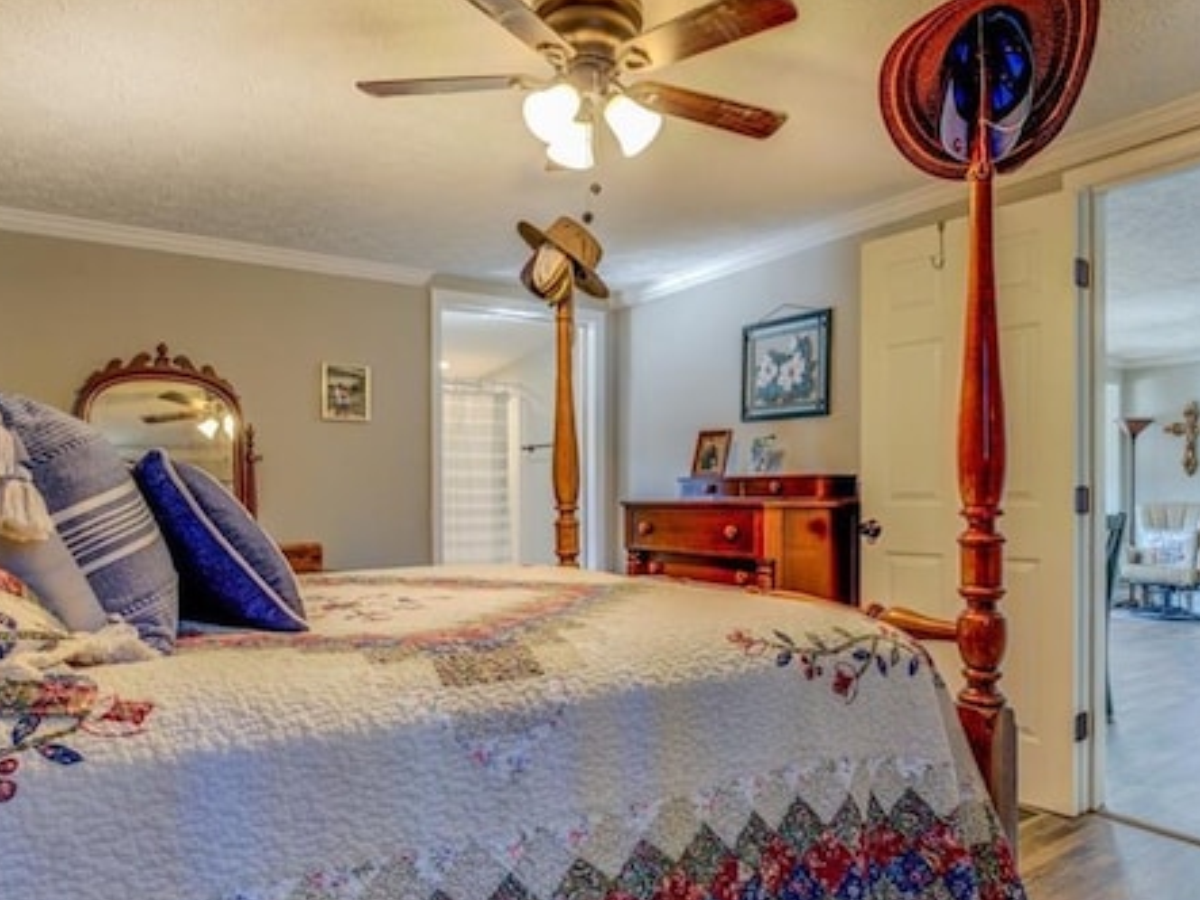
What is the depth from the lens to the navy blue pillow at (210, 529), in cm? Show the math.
Opposite edges: (141, 455), (304, 630)
Real size across the line of sight ≈ 37.4 cm
Apparent size = sqrt((304 - 141)^2 + (630 - 455)^2) = 239 px
Focal length ≈ 870 px
Depth = focal length * real size / apparent size = 870 * 37.4 / 239 = 136.1 cm
